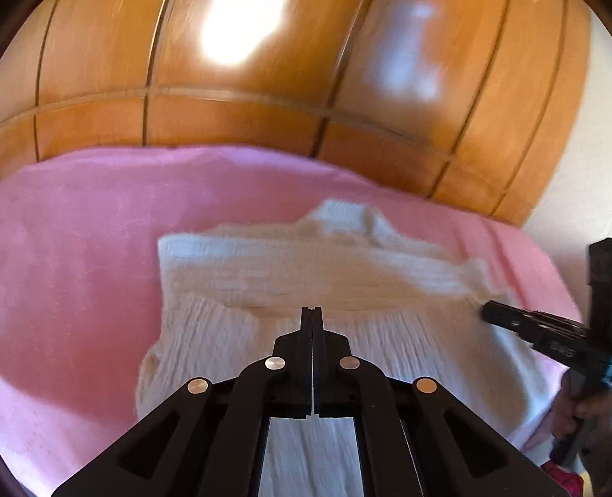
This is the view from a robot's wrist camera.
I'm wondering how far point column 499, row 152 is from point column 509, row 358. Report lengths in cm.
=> 69.9 centimetres
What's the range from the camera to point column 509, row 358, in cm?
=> 21.9 centimetres
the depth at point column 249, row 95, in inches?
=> 16.2 inches
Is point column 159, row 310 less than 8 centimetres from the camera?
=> no
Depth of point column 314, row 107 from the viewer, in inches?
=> 17.9 inches
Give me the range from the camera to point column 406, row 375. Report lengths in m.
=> 0.187 metres
